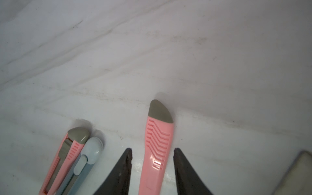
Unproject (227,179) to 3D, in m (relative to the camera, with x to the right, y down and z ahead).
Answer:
(0.089, 0.095, 0.129)

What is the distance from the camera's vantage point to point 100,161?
0.171 metres

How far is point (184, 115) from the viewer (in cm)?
14.0

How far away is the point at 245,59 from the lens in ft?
0.400

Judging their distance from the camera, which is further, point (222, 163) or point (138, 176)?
point (138, 176)

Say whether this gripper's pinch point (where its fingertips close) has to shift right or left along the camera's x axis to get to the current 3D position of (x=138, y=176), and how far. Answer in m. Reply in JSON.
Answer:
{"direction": "left", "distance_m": 0.022}

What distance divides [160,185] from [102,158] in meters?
0.096

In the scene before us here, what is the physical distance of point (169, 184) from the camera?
14.7 centimetres

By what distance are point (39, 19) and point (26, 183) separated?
11.59 inches

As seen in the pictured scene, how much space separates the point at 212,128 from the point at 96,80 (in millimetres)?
175

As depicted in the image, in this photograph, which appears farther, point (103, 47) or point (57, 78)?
point (57, 78)

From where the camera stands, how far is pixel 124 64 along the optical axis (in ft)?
0.520

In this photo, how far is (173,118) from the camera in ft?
0.470

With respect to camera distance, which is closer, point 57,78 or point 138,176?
point 138,176

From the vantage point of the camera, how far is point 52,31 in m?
0.191

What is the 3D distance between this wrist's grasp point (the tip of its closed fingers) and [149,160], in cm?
5.2

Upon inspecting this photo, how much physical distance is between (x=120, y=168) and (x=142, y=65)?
11.4 cm

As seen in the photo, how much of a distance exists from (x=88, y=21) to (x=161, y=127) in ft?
0.613

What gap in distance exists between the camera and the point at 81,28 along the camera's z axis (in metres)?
0.176

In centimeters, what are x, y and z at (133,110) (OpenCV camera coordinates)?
(-2.7, 2.2, 15.6)

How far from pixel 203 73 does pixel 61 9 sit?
25.1 centimetres

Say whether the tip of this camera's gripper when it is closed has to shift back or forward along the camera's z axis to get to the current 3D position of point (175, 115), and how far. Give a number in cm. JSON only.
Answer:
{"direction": "forward", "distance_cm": 4.8}

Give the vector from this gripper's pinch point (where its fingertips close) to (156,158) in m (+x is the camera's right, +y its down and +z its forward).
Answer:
(0.004, 0.025, 0.040)

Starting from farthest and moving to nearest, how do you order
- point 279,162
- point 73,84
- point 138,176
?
point 73,84 > point 138,176 > point 279,162

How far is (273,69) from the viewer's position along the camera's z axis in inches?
4.57

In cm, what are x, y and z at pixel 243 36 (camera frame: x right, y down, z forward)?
(10.2, -6.0, 12.2)

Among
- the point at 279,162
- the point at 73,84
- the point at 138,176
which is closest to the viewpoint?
the point at 279,162
